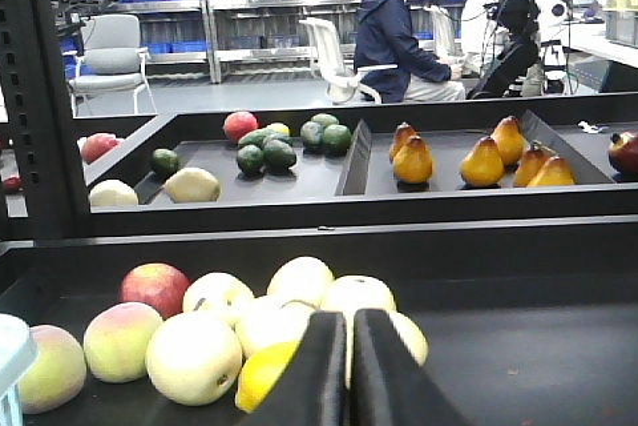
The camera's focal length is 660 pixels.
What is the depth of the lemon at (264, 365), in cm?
55.7
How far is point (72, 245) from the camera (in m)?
0.831
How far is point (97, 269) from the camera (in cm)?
84.0
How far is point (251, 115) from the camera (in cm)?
155.7
